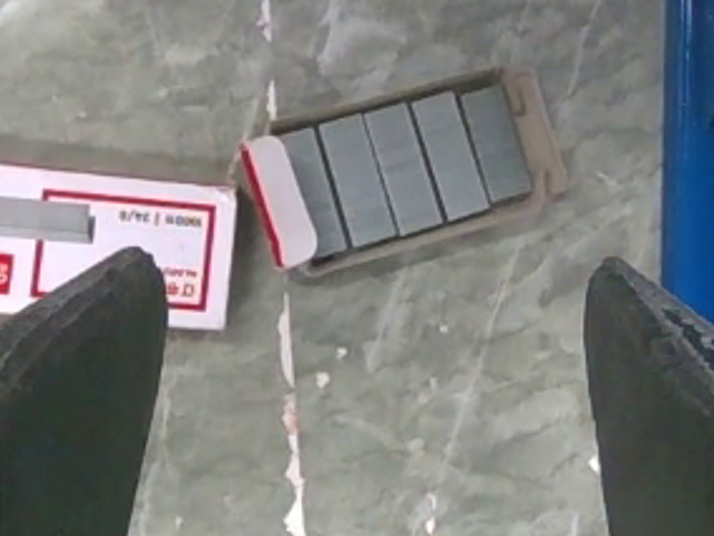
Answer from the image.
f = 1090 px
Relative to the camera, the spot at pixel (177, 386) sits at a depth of 0.30 m.
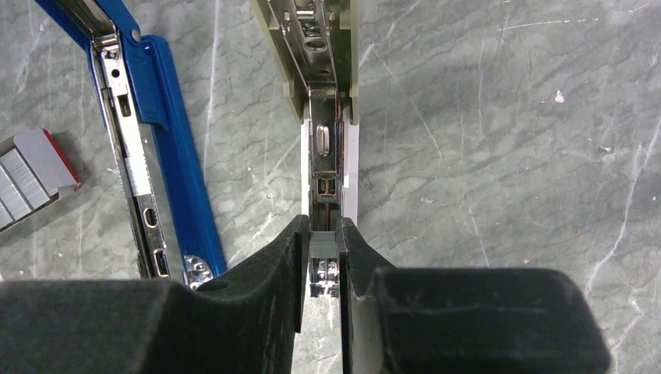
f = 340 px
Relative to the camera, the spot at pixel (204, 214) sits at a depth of 0.19 m.
